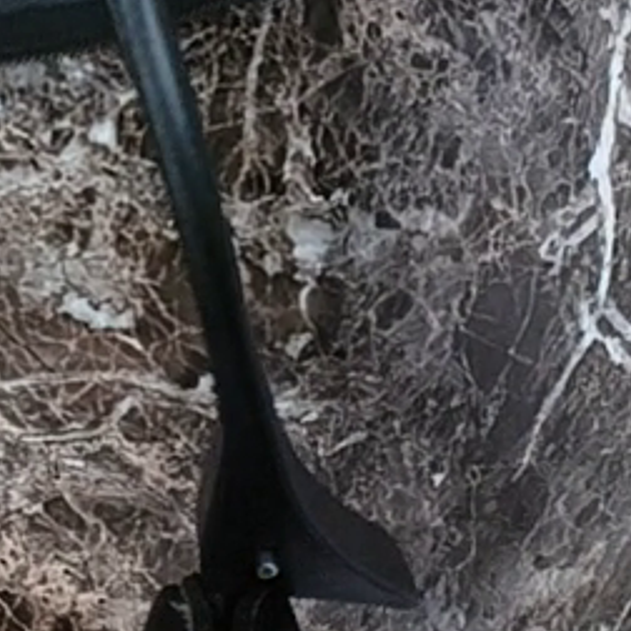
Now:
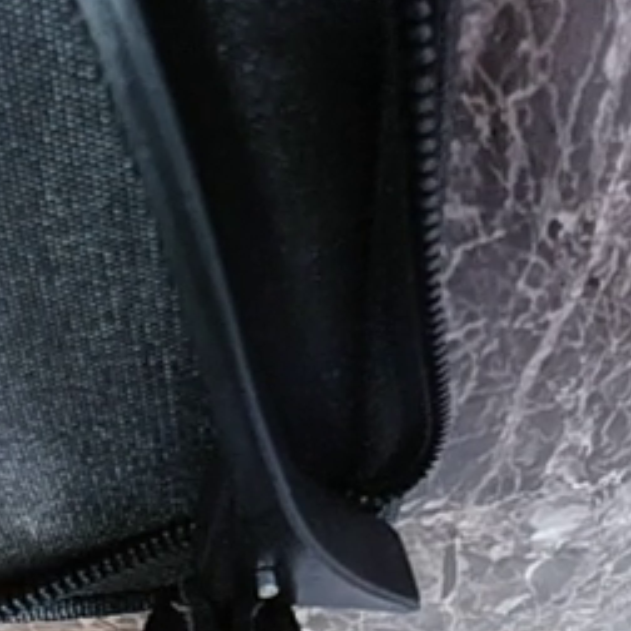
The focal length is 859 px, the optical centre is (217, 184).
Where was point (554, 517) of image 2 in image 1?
[305, 231]
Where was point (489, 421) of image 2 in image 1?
[233, 113]
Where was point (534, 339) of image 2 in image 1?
[248, 47]
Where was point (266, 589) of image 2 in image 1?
on the gripper
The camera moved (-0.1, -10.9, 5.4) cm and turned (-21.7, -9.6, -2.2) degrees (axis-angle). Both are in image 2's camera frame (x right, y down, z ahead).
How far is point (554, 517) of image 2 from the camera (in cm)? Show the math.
Same point in image 1: (305, 231)
Lens distortion: too large to triangulate
Depth ≈ 12.0 cm
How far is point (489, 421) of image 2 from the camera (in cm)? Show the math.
Same point in image 1: (233, 113)
Lens distortion: too large to triangulate
Depth ≈ 10.4 cm
